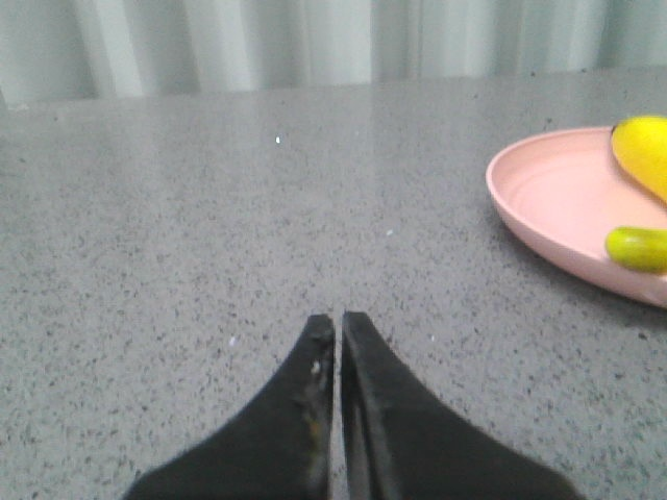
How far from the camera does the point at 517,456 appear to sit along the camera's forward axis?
61 mm

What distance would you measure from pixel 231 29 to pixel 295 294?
508 mm

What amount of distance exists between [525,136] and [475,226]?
179 millimetres

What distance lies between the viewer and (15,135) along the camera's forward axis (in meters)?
0.53

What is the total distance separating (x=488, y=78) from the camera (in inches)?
25.64

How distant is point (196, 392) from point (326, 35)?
1.828 feet

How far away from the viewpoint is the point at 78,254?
307 mm

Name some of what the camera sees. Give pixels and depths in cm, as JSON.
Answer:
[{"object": "banana", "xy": [646, 151], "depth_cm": 32.0}, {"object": "plate", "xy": [553, 204], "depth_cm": 32.2}]

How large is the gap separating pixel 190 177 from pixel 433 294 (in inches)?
9.26

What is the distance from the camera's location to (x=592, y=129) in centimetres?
37.0

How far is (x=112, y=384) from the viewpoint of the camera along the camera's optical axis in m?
0.21

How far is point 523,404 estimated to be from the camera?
0.626 feet

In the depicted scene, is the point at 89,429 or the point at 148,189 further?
the point at 148,189

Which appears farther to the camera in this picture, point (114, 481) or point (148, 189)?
point (148, 189)

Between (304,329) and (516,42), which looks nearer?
(304,329)

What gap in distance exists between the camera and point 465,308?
9.52 inches

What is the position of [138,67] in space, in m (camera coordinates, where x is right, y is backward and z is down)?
(-0.252, -0.665, -0.208)

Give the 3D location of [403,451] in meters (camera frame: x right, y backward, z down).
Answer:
(0.008, -0.061, 0.026)
